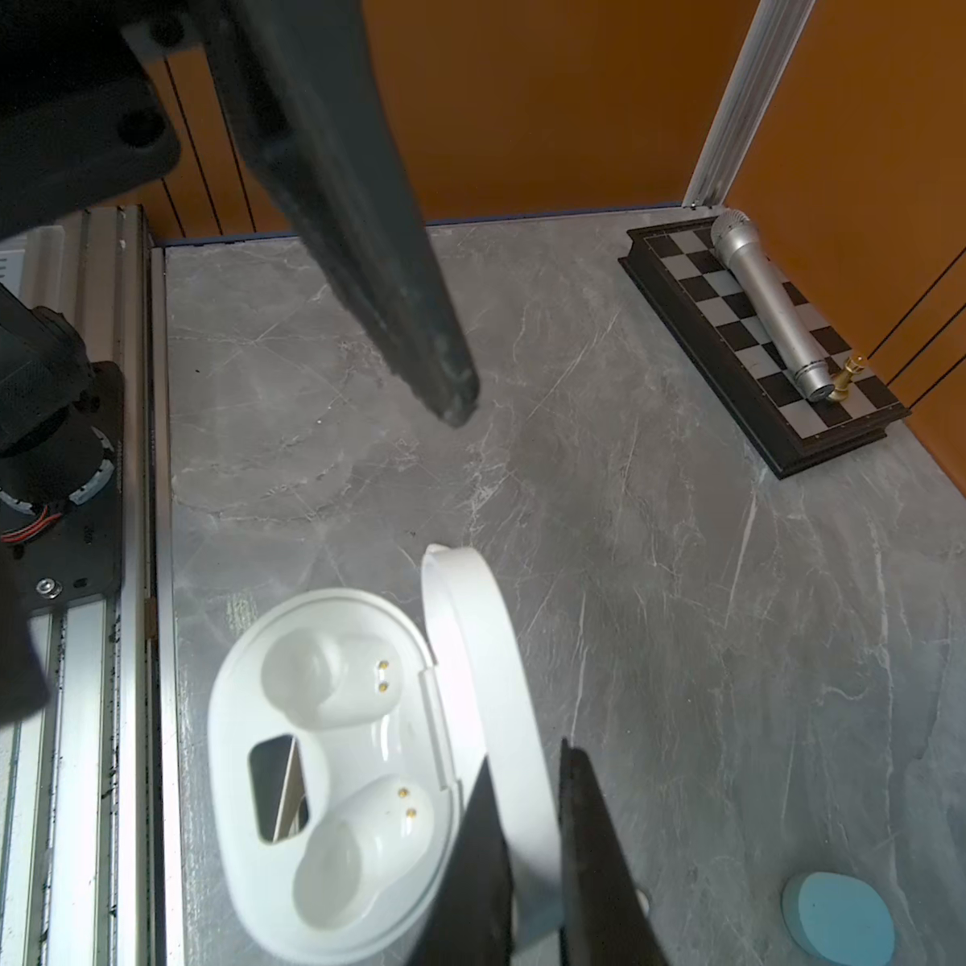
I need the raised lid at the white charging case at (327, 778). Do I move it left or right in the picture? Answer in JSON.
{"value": "left"}

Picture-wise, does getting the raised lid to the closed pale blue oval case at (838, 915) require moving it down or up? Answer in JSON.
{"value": "down"}

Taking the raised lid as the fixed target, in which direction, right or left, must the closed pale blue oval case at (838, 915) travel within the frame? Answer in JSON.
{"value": "left"}

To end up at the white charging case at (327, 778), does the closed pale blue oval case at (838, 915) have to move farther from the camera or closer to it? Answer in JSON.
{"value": "closer"}

